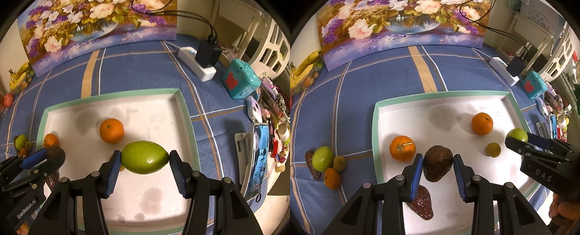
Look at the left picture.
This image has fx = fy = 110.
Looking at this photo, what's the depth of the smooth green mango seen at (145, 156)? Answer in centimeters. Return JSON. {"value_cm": 10.0}
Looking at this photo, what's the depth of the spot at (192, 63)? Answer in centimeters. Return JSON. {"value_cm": 23.3}
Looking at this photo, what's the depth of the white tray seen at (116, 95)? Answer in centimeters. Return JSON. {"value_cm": 18.5}
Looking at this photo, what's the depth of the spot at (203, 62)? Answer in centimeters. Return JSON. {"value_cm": 20.1}
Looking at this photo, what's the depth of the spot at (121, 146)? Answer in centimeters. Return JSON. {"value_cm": 17.4}
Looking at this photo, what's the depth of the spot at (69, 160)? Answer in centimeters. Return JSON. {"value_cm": 16.2}
